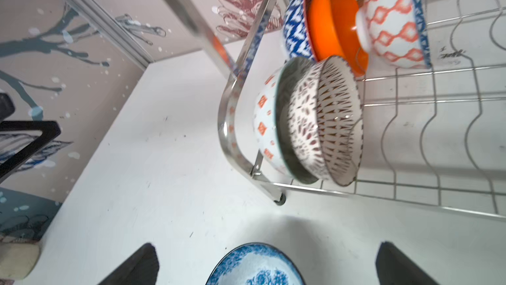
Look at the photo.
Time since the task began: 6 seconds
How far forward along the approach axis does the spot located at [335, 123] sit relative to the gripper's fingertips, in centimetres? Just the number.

17.1

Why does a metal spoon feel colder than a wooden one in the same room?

Metal conducts heat away from the skin faster than wood does.

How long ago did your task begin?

6 seconds ago

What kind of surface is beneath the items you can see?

A plain white tabletop

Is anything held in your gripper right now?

No, my gripper doesn't appear to be holding anything.

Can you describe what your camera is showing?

A metal wire rack holding several colourful patterned bowls stands on a white surface, with a blue and white dish in front of it and a patterned backdrop behind.

